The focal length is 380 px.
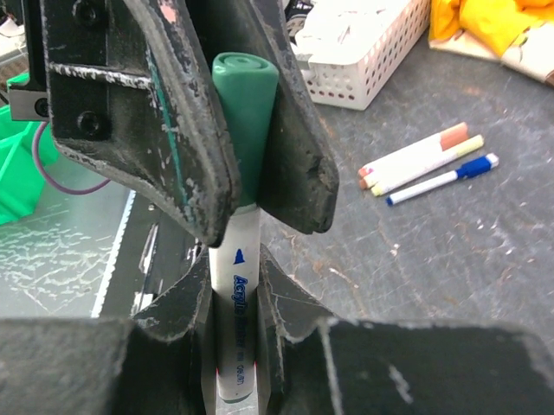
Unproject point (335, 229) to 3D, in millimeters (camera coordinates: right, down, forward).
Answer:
(60, 23, 401)

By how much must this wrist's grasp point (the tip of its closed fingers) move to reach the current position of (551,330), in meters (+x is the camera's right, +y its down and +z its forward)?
(0.217, 0.073, 0.145)

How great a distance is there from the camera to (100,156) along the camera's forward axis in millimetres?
94

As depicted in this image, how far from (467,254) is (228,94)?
0.333m

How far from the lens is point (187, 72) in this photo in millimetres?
64

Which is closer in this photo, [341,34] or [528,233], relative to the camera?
[528,233]

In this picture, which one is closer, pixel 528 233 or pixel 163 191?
pixel 163 191

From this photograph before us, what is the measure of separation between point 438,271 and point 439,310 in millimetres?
37

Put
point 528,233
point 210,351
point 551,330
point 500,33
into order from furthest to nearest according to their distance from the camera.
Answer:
point 500,33, point 528,233, point 551,330, point 210,351

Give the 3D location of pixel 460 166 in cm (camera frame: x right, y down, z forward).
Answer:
(18.8, -4.2, 40.4)

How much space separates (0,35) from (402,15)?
127.3cm

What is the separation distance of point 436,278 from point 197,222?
0.321 meters

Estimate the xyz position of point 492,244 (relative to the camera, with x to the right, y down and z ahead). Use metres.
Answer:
(0.187, 0.032, 0.345)

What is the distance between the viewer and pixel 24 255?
20.53 inches

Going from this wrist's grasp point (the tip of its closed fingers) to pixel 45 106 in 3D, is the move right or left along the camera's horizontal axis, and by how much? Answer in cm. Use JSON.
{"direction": "left", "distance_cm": 5.8}

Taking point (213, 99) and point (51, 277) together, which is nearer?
point (213, 99)

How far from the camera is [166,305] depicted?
8.3 centimetres

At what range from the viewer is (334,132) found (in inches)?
19.25

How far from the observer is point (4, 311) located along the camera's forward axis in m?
0.464

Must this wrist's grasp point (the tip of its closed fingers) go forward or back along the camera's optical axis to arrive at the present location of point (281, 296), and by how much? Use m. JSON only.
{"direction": "back", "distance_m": 0.056}

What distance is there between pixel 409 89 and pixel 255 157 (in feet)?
1.555

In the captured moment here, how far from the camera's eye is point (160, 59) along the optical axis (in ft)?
0.215

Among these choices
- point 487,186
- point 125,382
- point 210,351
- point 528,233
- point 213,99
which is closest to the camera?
point 125,382

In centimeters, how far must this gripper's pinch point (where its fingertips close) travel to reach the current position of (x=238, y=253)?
5.6

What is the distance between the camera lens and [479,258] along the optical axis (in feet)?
1.116

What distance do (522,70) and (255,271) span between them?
0.469 m

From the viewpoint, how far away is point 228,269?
9.5cm
